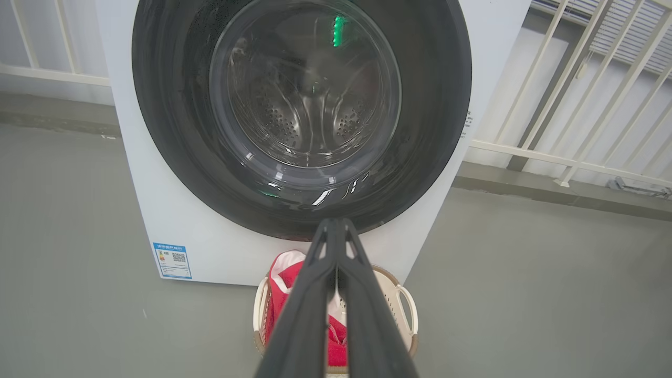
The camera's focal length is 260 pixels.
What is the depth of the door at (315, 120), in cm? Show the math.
Real size ≈ 46.8 cm
Endpoints: (144, 120), (464, 120)
Apparent size = 464 - 144 = 320 px
Distance from the camera = focal length * real size / apparent size = 260 * 46.8 / 320 = 38.0 cm
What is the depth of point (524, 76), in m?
1.260
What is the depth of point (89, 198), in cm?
78.8
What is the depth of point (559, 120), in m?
1.369
